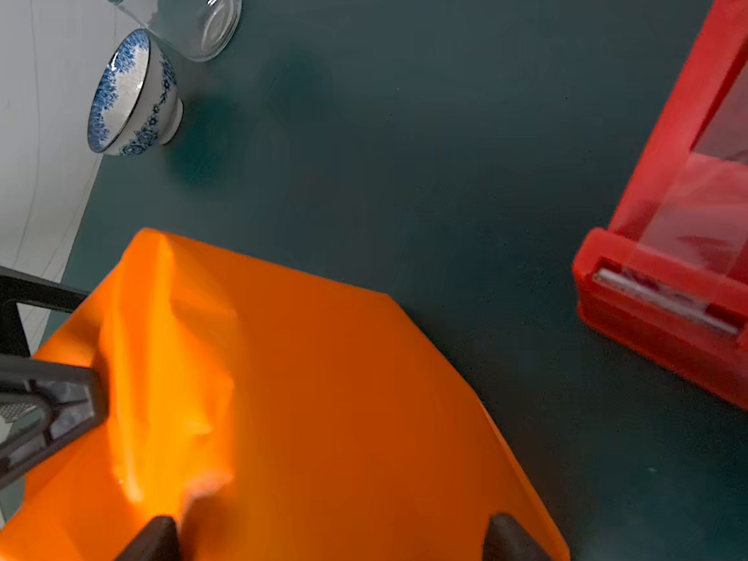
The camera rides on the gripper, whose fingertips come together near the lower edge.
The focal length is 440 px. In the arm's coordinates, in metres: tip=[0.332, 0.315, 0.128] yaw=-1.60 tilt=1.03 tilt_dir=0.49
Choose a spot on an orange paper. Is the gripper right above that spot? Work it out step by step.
Orange paper: pixel (295, 429)
Spot straight below the gripper: (333, 538)
Offset right in the image ~ -0.013 m
Offset up in the image ~ 0.023 m
Image right, in the arm's axes = (cos(yaw), sin(yaw)) = (cos(-1.60), sin(-1.60)) = (-0.029, -1.000)
Image up, in the arm's axes = (-sin(yaw), cos(yaw)) = (1.000, -0.029)
Move = offset right * image right + offset up * image up = -0.013 * (-0.029, -1.000) + 0.023 * (1.000, -0.029) = (0.023, 0.012) m
New position = tip + move = (0.332, 0.315) + (0.023, 0.012) = (0.355, 0.327) m
Length of the move = sqrt(0.023**2 + 0.012**2) = 0.026 m
Lined up (within 0.02 m)? 0.026 >= 0.02, so no
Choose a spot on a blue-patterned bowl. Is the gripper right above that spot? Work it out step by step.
Blue-patterned bowl: pixel (135, 110)
Spot straight below the gripper: (333, 538)
Offset right in the image ~ -0.255 m
Offset up in the image ~ 0.292 m
Image right, in the arm's axes = (cos(yaw), sin(yaw)) = (cos(-1.60), sin(-1.60)) = (-0.029, -1.000)
Image up, in the arm's axes = (-sin(yaw), cos(yaw)) = (1.000, -0.029)
Move = offset right * image right + offset up * image up = -0.255 * (-0.029, -1.000) + 0.292 * (1.000, -0.029) = (0.299, 0.247) m
New position = tip + move = (0.332, 0.315) + (0.299, 0.247) = (0.631, 0.562) m
Length of the move = sqrt(0.299**2 + 0.247**2) = 0.388 m
Lined up (within 0.02 m)? 0.388 >= 0.02, so no
